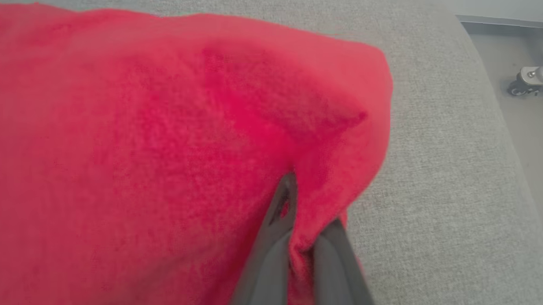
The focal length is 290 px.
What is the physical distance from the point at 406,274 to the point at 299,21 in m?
0.192

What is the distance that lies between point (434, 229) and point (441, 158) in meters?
0.048

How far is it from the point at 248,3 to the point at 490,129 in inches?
8.26

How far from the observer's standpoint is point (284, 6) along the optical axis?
8.92 inches

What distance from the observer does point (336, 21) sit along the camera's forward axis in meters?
0.222

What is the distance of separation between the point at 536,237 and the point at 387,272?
10.9 cm

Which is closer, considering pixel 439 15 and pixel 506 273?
pixel 506 273

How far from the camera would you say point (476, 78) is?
0.205 meters

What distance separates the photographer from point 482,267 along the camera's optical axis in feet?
0.545

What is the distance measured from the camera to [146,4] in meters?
0.221

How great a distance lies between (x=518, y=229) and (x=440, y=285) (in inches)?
2.71

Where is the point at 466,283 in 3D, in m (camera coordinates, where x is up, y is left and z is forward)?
(-0.078, -0.116, 0.164)

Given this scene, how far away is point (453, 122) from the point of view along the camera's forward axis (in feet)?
0.631

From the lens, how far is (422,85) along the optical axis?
0.664 feet

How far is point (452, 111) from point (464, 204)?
68 mm

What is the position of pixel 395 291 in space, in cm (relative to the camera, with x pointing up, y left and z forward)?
(-7.8, -7.0, 15.9)

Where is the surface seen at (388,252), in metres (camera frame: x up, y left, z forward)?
(-0.058, -0.069, 0.165)

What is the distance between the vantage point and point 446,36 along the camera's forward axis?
0.724 ft

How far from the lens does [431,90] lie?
0.660 feet

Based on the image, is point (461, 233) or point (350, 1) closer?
point (461, 233)
